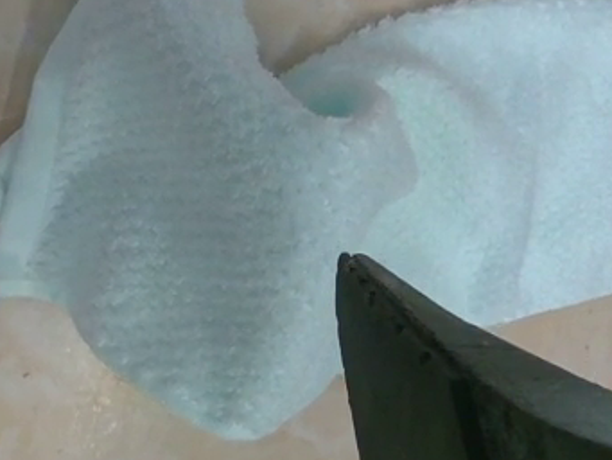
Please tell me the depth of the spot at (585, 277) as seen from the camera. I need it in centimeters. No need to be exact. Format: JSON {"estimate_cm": 33}
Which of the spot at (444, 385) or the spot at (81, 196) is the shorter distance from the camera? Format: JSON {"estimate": "spot at (444, 385)"}
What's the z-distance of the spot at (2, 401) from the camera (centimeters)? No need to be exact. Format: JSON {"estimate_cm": 22}
